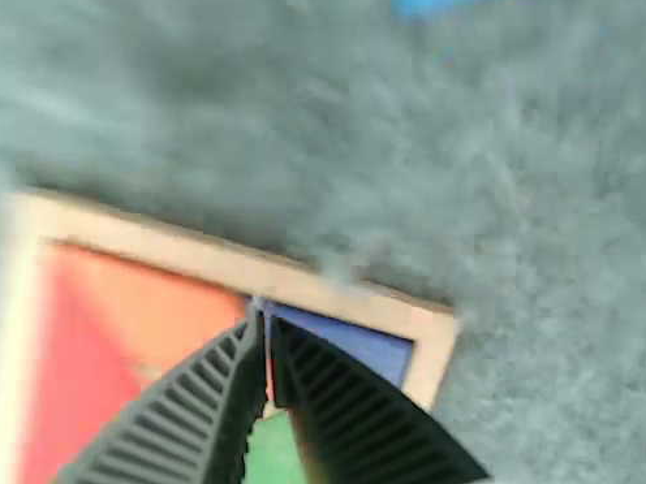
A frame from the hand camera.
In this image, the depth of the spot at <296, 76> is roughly 0.150 m.
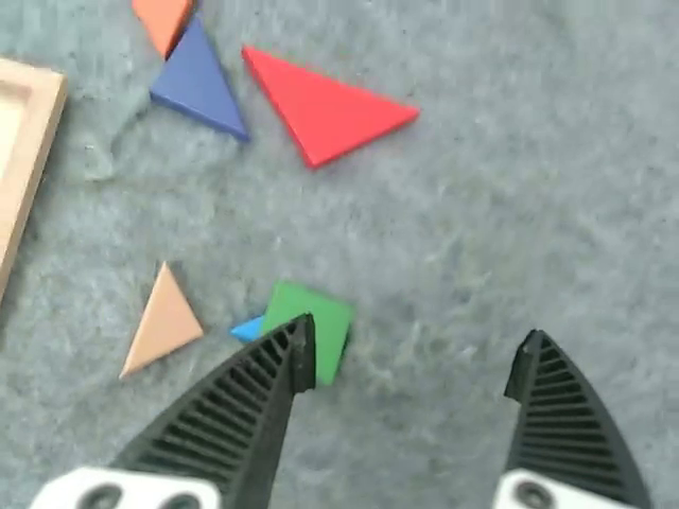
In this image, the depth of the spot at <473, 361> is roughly 0.235 m.
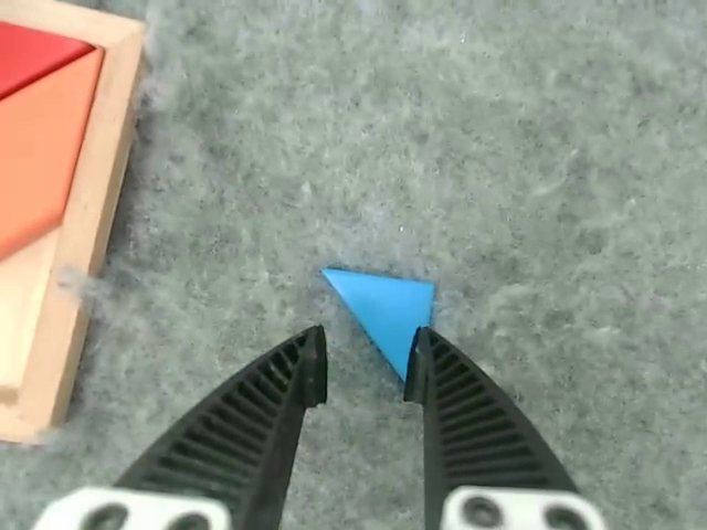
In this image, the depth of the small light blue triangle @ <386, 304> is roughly 0.149 m.
